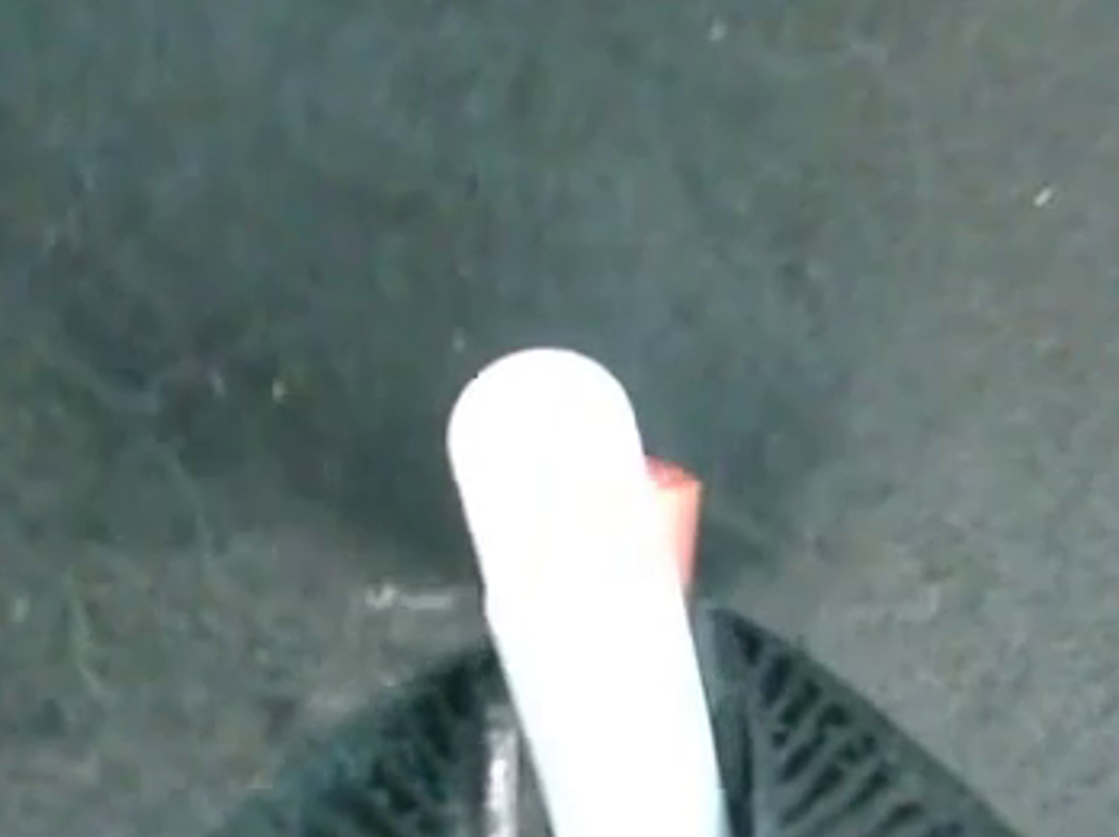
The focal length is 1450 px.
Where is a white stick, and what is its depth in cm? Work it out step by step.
Location: (588, 607)
Endpoints: (545, 803), (712, 757)
Apparent size = √((712 - 545)² + (803 - 757)²) = 173 px
Physical size ≈ 1.5 cm
Distance from the camera = focal length × physical size / apparent size = 1450 × 1.5 / 173 = 12.6 cm
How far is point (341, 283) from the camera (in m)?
0.15
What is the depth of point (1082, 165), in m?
0.16
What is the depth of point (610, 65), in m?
0.15
